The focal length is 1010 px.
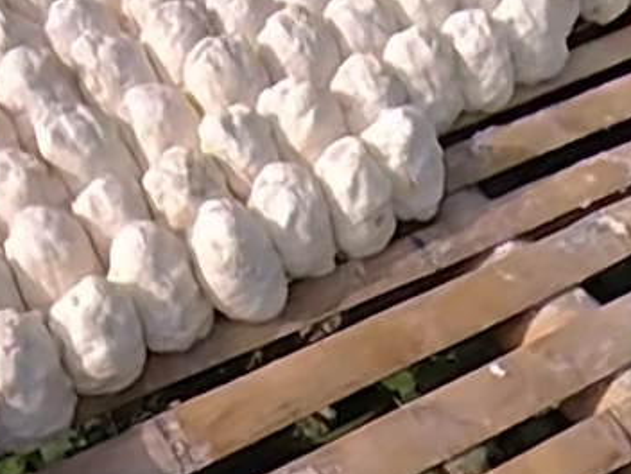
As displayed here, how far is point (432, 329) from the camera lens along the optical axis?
0.780 metres

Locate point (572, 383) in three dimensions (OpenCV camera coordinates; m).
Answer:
(0.192, 0.109, 0.767)

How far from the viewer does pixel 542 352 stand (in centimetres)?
77.6

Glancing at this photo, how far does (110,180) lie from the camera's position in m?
0.731

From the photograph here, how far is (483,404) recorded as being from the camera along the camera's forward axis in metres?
0.741

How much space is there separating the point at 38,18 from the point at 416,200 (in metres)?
0.349

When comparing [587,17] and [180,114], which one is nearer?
[180,114]

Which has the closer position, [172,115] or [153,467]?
[153,467]

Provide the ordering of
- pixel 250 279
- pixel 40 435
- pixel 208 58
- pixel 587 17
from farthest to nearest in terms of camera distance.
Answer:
pixel 587 17
pixel 208 58
pixel 250 279
pixel 40 435

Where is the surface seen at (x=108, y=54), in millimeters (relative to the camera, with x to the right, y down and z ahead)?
(-168, -147, 812)

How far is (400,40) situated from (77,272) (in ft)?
1.159

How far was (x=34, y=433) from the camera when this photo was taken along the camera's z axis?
26.08 inches

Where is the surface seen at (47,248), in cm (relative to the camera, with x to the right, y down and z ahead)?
(-18.8, 0.8, 70.0)

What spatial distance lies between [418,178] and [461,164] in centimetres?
10.4

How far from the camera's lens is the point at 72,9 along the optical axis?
847 mm

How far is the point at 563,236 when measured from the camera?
0.858 metres

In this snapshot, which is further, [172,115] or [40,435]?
[172,115]

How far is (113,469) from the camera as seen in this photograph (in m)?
0.671

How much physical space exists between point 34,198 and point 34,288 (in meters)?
0.076

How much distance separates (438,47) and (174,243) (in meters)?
0.305

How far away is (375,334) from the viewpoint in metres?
0.762

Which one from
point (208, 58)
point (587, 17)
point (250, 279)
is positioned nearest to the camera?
point (250, 279)

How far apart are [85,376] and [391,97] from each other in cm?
33.9
